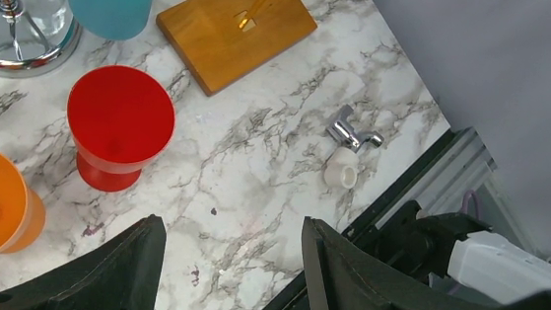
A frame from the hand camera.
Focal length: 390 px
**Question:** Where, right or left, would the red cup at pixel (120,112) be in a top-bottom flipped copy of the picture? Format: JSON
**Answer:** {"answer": "left"}

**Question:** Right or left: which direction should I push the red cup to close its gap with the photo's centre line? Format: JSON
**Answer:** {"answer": "right"}

